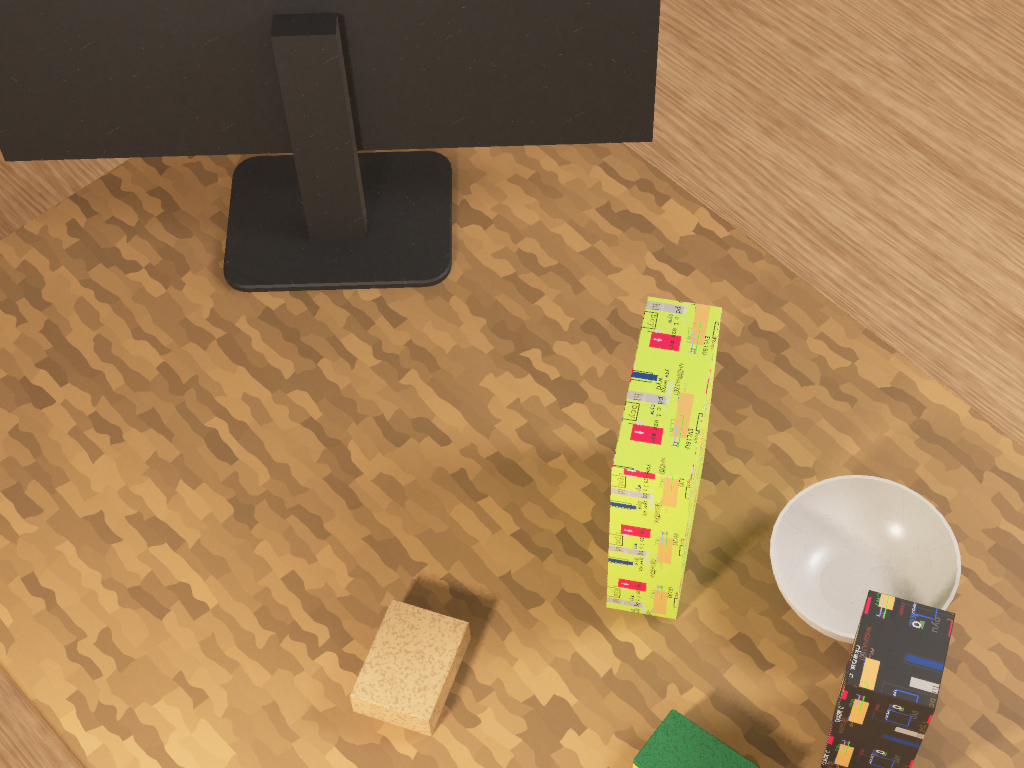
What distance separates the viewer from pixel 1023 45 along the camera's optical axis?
2.684 meters

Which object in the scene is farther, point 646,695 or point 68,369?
point 68,369

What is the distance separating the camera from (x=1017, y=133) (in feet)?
8.464

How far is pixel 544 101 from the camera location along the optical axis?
5.146 feet

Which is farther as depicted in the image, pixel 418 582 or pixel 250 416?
pixel 250 416

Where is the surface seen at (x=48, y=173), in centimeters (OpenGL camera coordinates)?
(-69.2, 31.4, -258.7)

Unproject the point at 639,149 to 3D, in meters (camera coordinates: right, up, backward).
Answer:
(0.190, 0.349, -2.582)

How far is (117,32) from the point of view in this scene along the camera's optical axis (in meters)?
1.491

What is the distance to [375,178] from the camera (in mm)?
1727

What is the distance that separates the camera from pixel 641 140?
1.613 metres

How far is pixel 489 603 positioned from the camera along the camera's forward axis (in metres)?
1.464

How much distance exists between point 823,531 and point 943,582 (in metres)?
0.110

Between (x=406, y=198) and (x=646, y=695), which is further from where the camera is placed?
(x=406, y=198)

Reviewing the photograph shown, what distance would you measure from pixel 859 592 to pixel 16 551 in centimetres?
72.4

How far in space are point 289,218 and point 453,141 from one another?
0.649ft

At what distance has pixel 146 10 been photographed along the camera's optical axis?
4.826 ft

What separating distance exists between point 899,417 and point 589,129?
385mm
